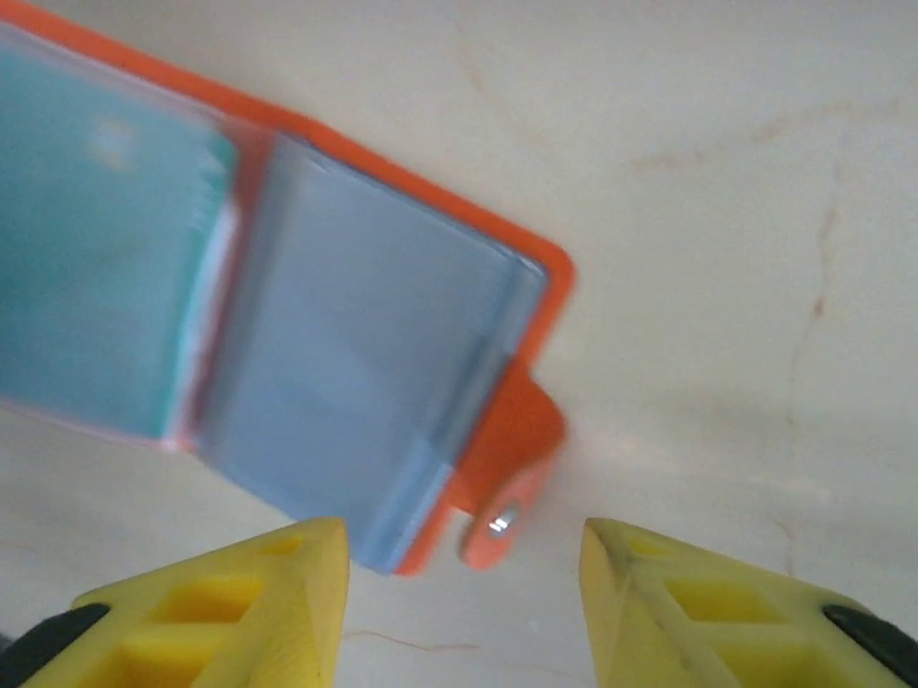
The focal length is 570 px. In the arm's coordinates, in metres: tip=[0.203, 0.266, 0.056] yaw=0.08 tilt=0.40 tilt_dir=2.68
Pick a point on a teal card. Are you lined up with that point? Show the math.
Teal card: pixel (93, 258)
Going straight down, the gripper lands at: (527, 438)
Error right in the picture ≈ -0.104 m
Error up in the picture ≈ 0.041 m
Picture right, in the arm's axes = (cos(yaw), sin(yaw)) = (cos(0.08), sin(0.08)) = (0.997, 0.080)
Picture up, in the arm's axes = (-sin(yaw), cos(yaw)) = (-0.080, 0.997)
Move = error right * picture right + error up * picture up = -0.104 * (0.997, 0.080) + 0.041 * (-0.080, 0.997) = (-0.107, 0.033) m
New position = tip + move = (0.203, 0.266) + (-0.107, 0.033) = (0.096, 0.299) m
Length of the move = sqrt((-0.107)^2 + 0.033^2) = 0.112 m
Lined up (within 0.02 m)? 0.112 >= 0.02, so no
